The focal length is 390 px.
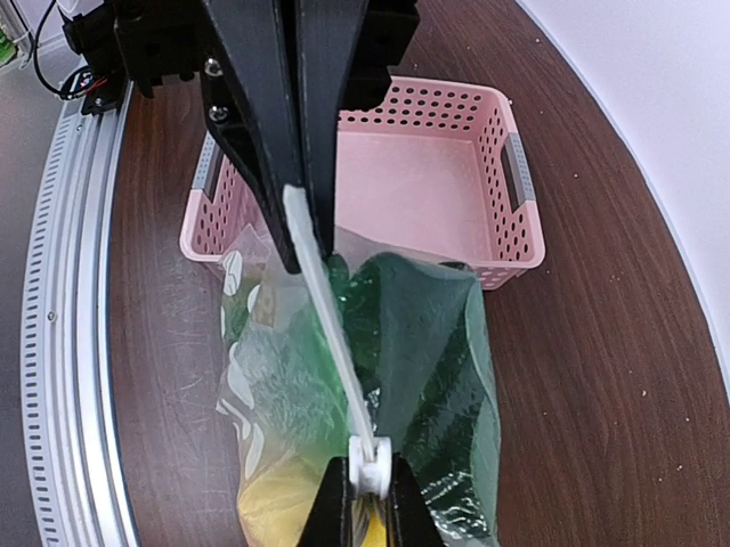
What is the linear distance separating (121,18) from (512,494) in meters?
0.408

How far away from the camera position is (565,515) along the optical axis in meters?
0.292

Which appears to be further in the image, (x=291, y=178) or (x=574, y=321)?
(x=574, y=321)

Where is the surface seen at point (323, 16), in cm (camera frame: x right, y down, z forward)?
(-1.2, -6.3, 8.1)

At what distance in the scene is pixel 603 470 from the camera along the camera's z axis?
0.310 metres

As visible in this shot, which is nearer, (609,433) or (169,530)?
(169,530)

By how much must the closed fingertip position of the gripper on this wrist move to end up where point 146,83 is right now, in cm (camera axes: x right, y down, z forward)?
(-8.1, -12.1, 1.8)

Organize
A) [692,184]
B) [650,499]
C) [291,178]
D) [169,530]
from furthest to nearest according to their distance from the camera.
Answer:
1. [692,184]
2. [650,499]
3. [169,530]
4. [291,178]

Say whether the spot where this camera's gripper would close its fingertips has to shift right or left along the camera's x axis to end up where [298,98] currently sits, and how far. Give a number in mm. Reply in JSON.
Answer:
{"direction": "left", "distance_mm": 19}

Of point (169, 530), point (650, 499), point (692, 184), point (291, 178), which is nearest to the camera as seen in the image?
point (291, 178)

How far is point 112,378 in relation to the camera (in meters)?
0.309

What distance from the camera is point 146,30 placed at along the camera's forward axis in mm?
83

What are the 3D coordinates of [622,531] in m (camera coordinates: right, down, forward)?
(0.266, 0.276, 0.283)

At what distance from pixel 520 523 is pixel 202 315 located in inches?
14.20

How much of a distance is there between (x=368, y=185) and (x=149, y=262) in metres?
0.246

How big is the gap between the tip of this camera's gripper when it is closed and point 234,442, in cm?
26.0

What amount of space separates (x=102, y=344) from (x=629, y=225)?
2.061ft

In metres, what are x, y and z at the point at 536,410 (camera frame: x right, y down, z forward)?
(0.159, 0.134, 0.331)

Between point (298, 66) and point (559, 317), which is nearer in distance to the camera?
point (298, 66)

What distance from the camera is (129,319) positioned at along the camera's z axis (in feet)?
1.092

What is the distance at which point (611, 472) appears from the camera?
30.9cm

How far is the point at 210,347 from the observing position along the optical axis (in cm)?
33.2

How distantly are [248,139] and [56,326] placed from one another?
1.241 ft

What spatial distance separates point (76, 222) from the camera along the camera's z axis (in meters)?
0.365

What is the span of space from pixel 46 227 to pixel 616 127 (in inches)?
32.13

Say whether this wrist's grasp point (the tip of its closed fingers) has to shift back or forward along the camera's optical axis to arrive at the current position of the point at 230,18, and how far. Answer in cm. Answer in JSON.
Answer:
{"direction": "back", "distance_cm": 1.8}

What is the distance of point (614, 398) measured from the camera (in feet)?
1.111
